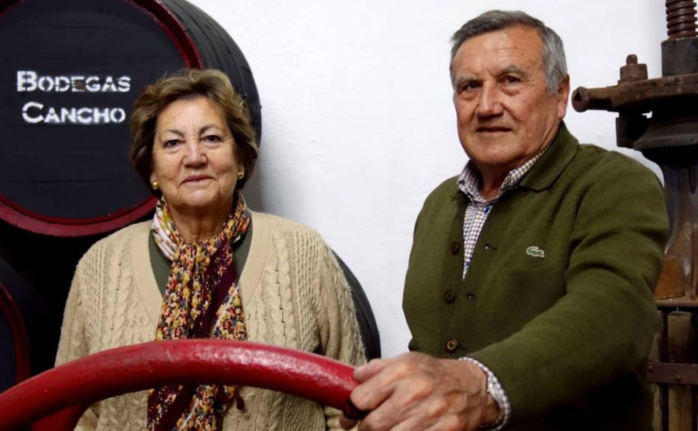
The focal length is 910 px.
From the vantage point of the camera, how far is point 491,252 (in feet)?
4.93

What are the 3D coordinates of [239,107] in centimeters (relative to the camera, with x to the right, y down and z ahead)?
(-25, -25, 208)

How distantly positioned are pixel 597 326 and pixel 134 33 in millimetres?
1724

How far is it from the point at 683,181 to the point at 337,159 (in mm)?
1160

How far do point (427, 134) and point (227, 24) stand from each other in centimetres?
77

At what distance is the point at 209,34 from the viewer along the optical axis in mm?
2439

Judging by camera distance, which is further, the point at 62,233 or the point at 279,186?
the point at 279,186

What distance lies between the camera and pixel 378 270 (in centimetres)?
305

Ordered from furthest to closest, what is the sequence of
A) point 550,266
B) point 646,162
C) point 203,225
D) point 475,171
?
1. point 646,162
2. point 203,225
3. point 475,171
4. point 550,266

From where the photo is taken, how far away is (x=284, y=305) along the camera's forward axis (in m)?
1.95

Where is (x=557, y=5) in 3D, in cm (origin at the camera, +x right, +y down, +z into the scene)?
(68, -68, 294)

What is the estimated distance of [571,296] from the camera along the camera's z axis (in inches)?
40.5

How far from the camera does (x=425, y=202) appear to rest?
6.22 ft

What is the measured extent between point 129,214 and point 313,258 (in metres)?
0.57

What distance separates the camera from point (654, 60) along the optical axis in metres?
2.86

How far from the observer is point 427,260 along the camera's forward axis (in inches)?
66.1

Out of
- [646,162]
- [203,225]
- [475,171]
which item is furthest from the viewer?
[646,162]

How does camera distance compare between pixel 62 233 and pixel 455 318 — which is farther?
pixel 62 233

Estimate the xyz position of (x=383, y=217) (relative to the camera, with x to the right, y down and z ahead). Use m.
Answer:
(0.12, 0.01, 3.07)

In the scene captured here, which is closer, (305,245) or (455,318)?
(455,318)

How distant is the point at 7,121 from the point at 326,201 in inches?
43.1

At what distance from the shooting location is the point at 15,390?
0.79 metres

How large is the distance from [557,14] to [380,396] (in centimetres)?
244
